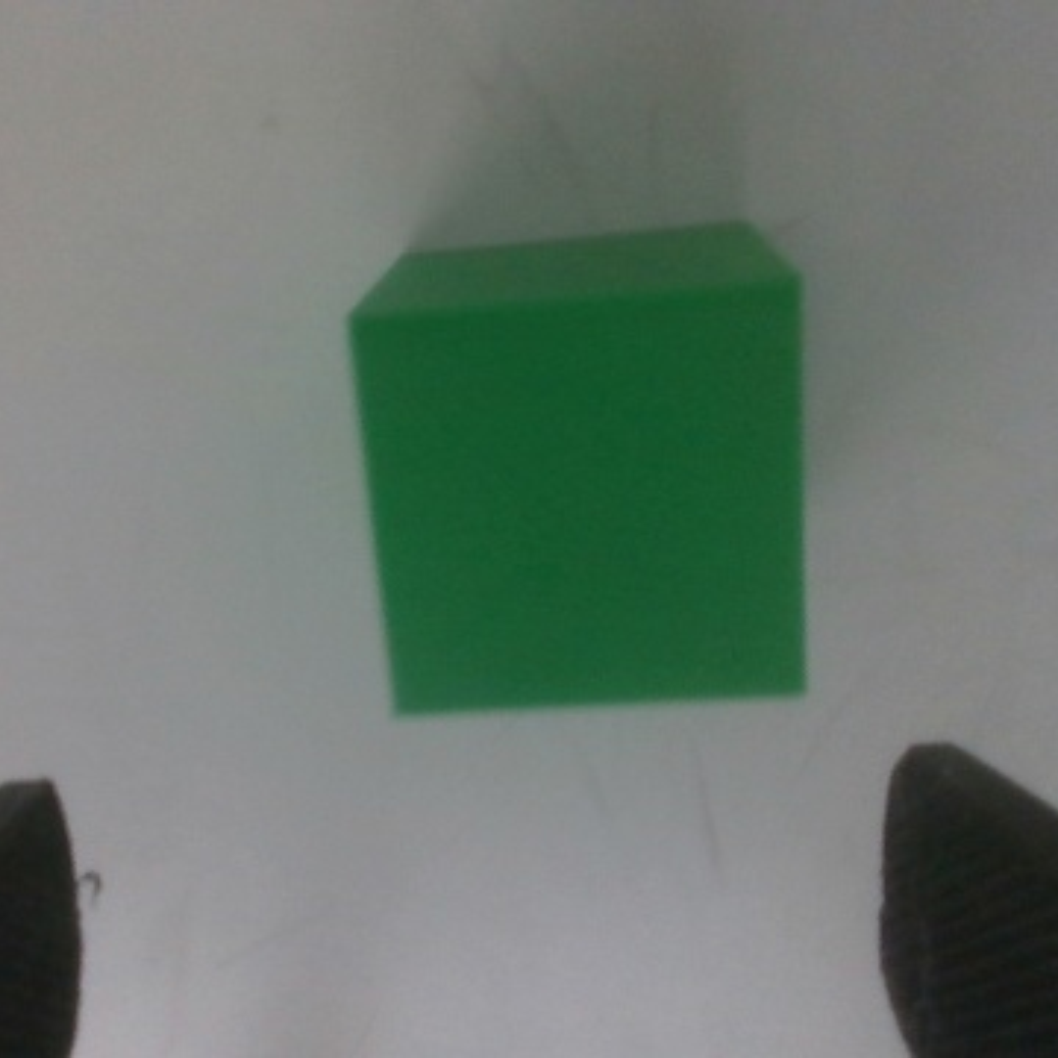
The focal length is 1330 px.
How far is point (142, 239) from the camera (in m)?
0.188
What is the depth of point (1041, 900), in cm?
9.1
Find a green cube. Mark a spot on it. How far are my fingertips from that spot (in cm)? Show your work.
Where the fingertips would meet: at (490, 876), depth ≈ 11.9 cm
Green cube: at (586, 465), depth ≈ 14.3 cm
Forward = object depth − fingertip depth = 14.3 − 11.9 = 2.4 cm
Right of the fingertips ≈ 1.1 cm
Down from the fingertips ≈ -3.8 cm
Distance = √(forward² + right² + down²) = √(2.4² + 1.1² + (-3.8)²) = 4.6 cm
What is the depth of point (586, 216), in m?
0.183
